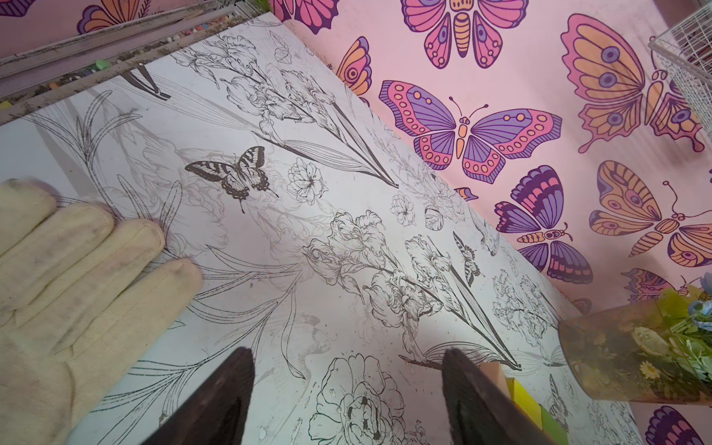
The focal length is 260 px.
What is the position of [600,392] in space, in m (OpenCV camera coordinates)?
(0.466, 0.304, 0.526)

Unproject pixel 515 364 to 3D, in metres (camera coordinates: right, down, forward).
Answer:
(0.254, 0.212, 0.436)

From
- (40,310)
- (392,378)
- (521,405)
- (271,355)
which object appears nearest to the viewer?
(40,310)

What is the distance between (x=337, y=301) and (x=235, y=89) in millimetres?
278

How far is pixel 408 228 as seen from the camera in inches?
16.56

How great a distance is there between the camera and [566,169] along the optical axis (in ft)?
1.723

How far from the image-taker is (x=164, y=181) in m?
0.234

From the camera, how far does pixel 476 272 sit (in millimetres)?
487

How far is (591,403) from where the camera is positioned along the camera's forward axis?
1.746 feet

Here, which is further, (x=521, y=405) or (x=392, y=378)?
(x=521, y=405)

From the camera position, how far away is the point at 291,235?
28.9 centimetres

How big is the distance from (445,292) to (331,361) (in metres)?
0.223

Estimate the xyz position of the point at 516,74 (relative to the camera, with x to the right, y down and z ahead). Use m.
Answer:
(0.269, -0.234, 0.444)

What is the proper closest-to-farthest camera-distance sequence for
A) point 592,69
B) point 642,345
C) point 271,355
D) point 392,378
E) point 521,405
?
point 271,355, point 392,378, point 521,405, point 592,69, point 642,345

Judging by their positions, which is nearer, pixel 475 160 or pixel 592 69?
pixel 592 69

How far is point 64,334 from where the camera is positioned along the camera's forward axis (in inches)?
5.99

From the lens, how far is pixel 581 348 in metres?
0.544

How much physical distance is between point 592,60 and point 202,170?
567 mm

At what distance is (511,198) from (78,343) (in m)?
0.681

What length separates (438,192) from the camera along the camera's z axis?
530 millimetres

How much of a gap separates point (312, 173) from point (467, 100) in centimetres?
33.6

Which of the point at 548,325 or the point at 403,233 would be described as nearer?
the point at 403,233

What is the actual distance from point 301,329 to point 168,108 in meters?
0.249
